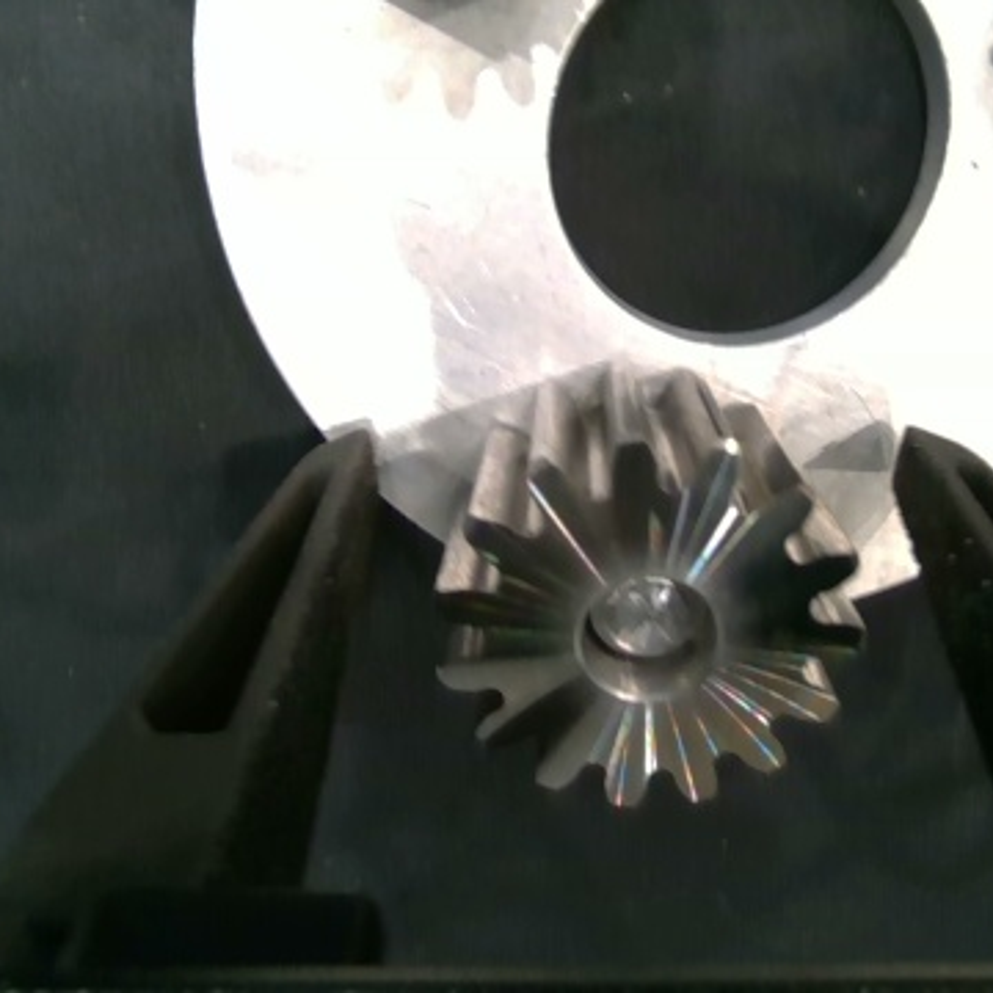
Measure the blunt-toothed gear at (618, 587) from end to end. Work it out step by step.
Real span ~ 4.5 cm
Edge pixels: (440, 593), (842, 580)
Apparent span = sqrt((842 - 440)**2 + (593 - 580)**2) = 402 px
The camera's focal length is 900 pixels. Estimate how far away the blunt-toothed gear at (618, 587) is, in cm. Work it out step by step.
Depth = focal length * real span / apparent span = 900 * 4.5 / 402 = 10.1 cm
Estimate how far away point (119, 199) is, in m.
0.122
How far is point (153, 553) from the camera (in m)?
0.144
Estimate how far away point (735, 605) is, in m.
0.103
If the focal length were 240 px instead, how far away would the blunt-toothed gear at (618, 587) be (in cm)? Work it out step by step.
Depth = focal length * real span / apparent span = 240 * 4.5 / 402 = 2.7 cm
